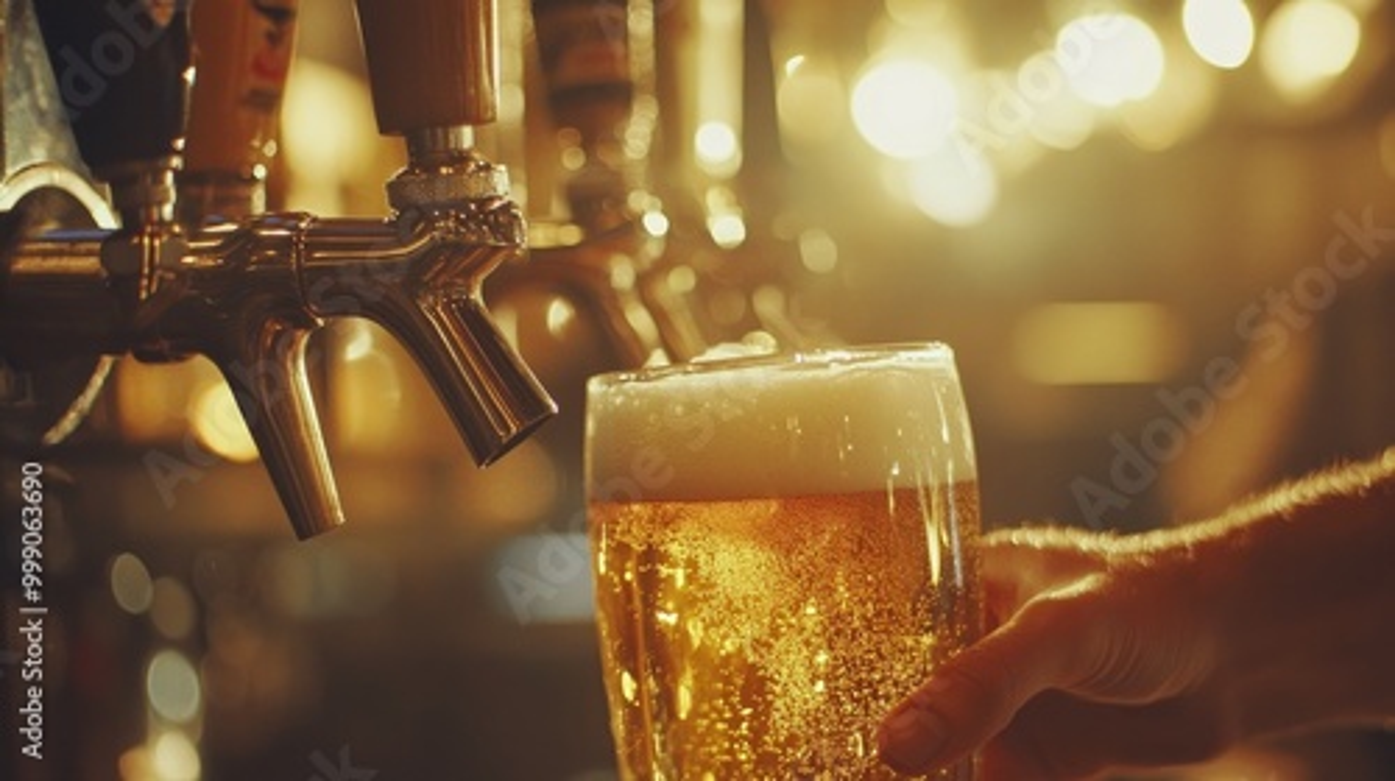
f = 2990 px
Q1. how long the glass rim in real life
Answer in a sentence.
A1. The longest visible dimension of the glass rim is 0.096 metres.

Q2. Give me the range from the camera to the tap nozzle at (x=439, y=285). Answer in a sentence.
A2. In this image, the depth of the tap nozzle at (x=439, y=285) is roughly 0.683 metres.

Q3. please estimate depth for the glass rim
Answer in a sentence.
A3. The camera depth at the glass rim is 0.781 metres.

